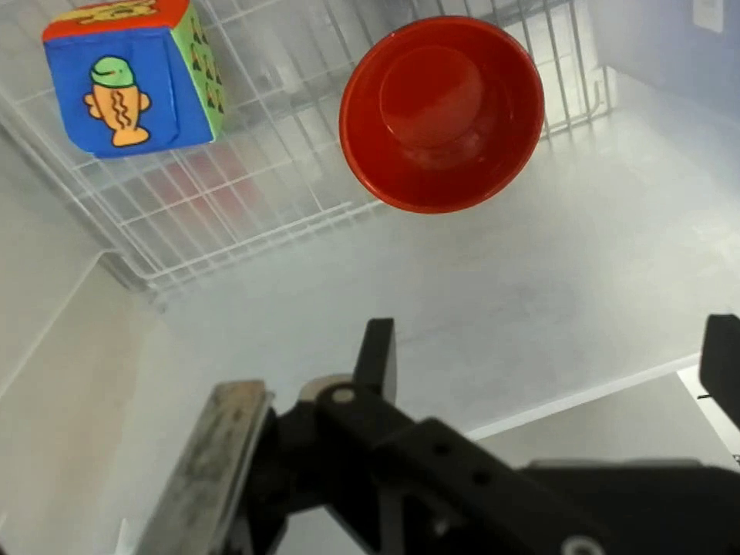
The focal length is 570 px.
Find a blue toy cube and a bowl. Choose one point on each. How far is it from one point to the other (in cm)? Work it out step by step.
Blue toy cube: at (122, 93), depth ~ 34.3 cm
Bowl: at (442, 115), depth ~ 47.2 cm
Gap in the image plane ~ 19.3 cm
Depth gap = 47.2 - 34.3 = 12.9 cm
Distance = sqrt(gap in the image plane**2 + depth gap**2) = sqrt(19.3**2 + 12.9**2) = 23.2 cm
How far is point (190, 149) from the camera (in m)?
0.465
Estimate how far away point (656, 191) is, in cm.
44.0
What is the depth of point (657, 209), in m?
0.431
